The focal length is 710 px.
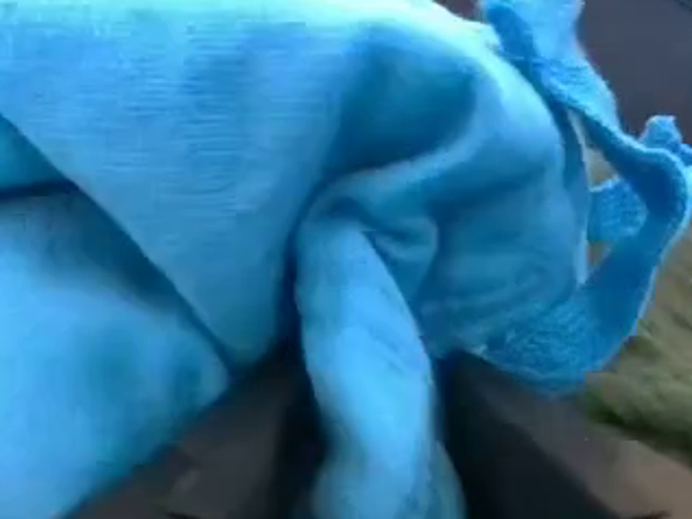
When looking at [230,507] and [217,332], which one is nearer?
[230,507]

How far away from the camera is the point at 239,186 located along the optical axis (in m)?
0.083

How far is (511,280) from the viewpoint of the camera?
0.095 meters

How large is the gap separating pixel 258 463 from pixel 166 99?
41 millimetres

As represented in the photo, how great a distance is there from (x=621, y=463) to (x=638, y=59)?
0.173 metres

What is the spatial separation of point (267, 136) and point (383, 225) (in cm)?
1.8

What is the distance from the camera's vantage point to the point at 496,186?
0.089 metres

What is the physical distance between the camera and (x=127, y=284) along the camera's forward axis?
8.5 cm

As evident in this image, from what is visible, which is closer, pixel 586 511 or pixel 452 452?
pixel 586 511

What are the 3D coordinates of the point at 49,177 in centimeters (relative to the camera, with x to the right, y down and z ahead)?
(-3.7, -1.0, 8.5)

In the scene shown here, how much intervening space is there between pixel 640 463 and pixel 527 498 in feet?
0.044

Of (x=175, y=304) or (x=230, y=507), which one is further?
(x=175, y=304)

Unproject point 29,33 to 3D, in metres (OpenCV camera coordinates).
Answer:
(-0.035, -0.025, 0.076)

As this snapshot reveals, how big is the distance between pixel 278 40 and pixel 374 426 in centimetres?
4.5

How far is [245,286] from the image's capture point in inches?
3.41

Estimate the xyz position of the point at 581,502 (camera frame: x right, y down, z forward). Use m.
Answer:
(0.022, 0.023, 0.067)

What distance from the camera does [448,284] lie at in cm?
9.5

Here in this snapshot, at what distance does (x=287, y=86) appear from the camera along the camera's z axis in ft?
0.264

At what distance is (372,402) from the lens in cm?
8.1

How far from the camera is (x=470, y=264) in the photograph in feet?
0.310
